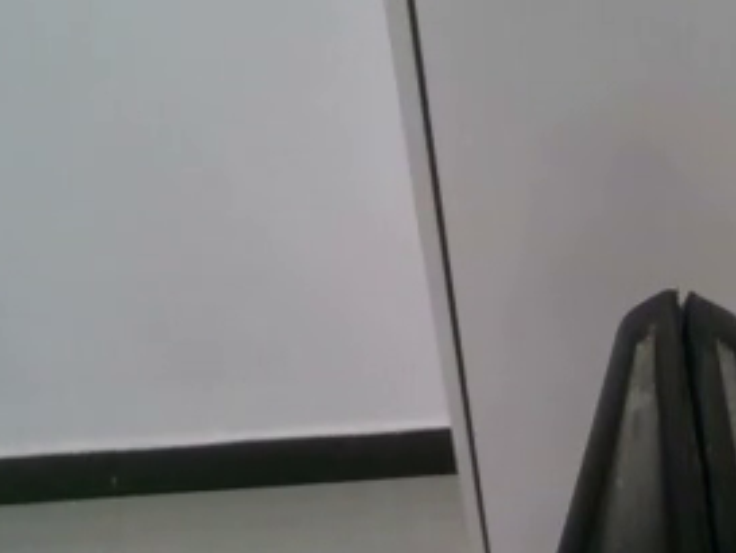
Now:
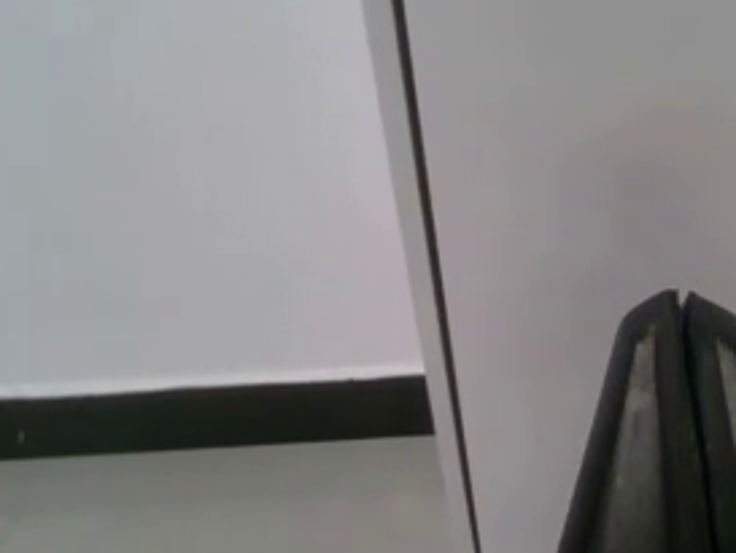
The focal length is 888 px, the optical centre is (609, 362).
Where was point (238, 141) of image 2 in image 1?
[301, 257]
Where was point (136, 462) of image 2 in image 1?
[205, 499]
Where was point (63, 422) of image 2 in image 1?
[147, 468]
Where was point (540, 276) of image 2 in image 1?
[540, 404]
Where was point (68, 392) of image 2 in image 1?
[153, 444]
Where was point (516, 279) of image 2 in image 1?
[524, 406]
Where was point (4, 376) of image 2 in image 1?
[102, 432]
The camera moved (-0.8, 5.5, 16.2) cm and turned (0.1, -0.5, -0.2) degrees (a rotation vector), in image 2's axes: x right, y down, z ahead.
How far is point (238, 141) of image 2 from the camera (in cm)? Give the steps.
In image 1: (301, 257)
Lens distortion: small
Without the rotation = (301, 257) rotated by (-0.1, 0.5, 0.2) degrees = (310, 258)
Parallax in y = 258 - 141 = 117 px
Pixels from centre = 258 - 362 = -104 px
Depth = (focal length * move down - pixels from centre * move ahead) / parallax = (888 * 5.5 - (-104) * 16.2) / 117 = (4884 - (-1684.8)) / 117 = 6568.8 / 117 = 56.1 cm
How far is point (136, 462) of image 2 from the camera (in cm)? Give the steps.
In image 1: (205, 499)
Lens distortion: small
Without the rotation = (205, 499) rotated by (-0.1, 0.5, 0.2) degrees = (214, 499)
Parallax in x = 214 - 136 = 78 px
Pixels from centre = 214 - 609 = -395 px
Depth = (focal length * move right - pixels from centre * move ahead) / parallax = (888 * (-0.8) - (-395) * 16.2) / 78 = (-710.4 - (-6399)) / 78 = 5688.6 / 78 = 72.9 cm
